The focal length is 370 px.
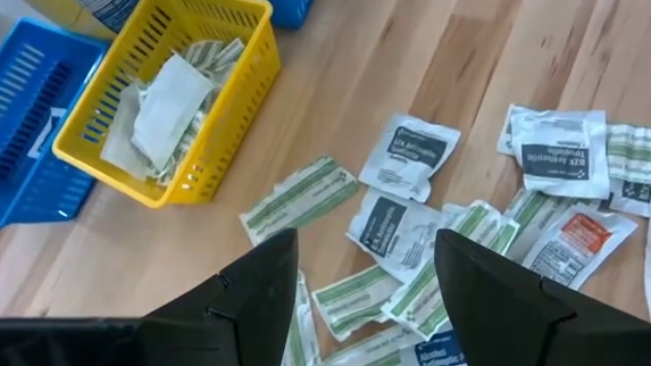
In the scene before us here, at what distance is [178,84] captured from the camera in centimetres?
24.4

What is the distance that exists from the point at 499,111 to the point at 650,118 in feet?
0.274

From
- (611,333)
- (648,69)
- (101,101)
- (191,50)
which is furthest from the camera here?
(191,50)

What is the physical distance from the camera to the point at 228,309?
6.1 centimetres

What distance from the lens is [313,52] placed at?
11.52 inches

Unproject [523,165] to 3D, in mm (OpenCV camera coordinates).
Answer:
(119, -11, 217)

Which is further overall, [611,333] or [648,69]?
[648,69]

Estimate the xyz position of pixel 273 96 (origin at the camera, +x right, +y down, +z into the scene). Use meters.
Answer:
(-0.041, -0.068, 0.291)

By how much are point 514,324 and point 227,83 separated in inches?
8.36

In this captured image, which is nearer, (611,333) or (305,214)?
(611,333)

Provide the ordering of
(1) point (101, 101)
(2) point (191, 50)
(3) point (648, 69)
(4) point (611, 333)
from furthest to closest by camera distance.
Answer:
(2) point (191, 50) → (1) point (101, 101) → (3) point (648, 69) → (4) point (611, 333)

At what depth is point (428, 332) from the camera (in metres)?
0.194

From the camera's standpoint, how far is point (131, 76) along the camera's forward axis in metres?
0.287

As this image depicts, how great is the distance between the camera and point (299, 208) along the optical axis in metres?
0.257

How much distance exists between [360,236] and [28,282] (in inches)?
11.10

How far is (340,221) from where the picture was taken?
0.813ft

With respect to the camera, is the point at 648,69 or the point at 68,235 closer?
the point at 648,69

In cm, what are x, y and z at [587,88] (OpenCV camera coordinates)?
(16.6, -6.0, 22.7)

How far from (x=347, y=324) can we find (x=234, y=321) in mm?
176

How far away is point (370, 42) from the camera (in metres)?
0.281

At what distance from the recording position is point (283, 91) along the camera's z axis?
290 millimetres

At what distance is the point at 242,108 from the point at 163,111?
0.053 meters

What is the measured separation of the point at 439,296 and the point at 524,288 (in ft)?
0.490
